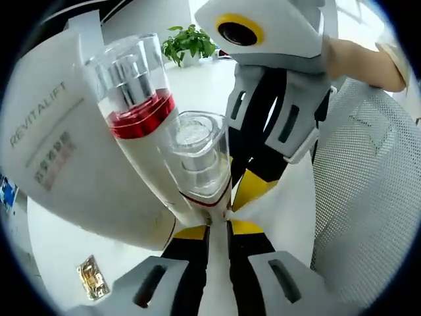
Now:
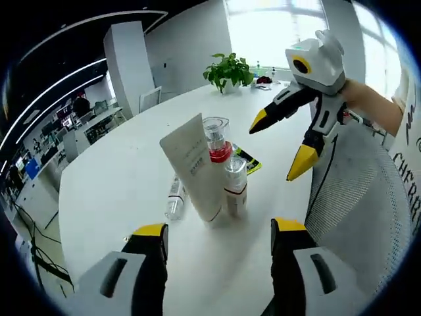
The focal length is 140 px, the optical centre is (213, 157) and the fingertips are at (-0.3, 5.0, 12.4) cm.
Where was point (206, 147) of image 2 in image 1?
[83, 101]
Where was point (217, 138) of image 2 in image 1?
[128, 78]
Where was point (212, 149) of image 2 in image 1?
[123, 109]
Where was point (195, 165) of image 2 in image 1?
[47, 157]
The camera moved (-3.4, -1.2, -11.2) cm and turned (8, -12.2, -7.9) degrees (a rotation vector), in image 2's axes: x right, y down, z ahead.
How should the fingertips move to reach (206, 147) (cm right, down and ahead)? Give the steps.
In image 1: (83, 101)
Lens distortion: too large to triangulate
Estimated depth: about 15.9 cm
Right of the camera = (x - centre x) * depth / focal length = (206 - 213) * 15.9 / 140 = -0.8 cm
Down from the camera = (y - centre y) * depth / focal length = (147 - 157) * 15.9 / 140 = -1.1 cm
From the fingertips = (right, down, depth) - fingertips = (-0.8, -1.1, 15.9) - (-0.3, 5.0, 12.4) = (-0.5, -6.1, 3.5) cm
Between the fingers? no
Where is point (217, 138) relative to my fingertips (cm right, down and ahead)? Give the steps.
In image 1: (128, 78)
Lens distortion: too large to triangulate
Estimated depth: about 17.5 cm
Right of the camera = (x - centre x) * depth / focal length = (217 - 213) * 17.5 / 140 = 0.5 cm
Down from the camera = (y - centre y) * depth / focal length = (138 - 157) * 17.5 / 140 = -2.4 cm
From the fingertips = (right, down, depth) - fingertips = (0.5, -2.4, 17.5) - (-0.3, 5.0, 12.4) = (0.8, -7.4, 5.1) cm
Between the fingers? no
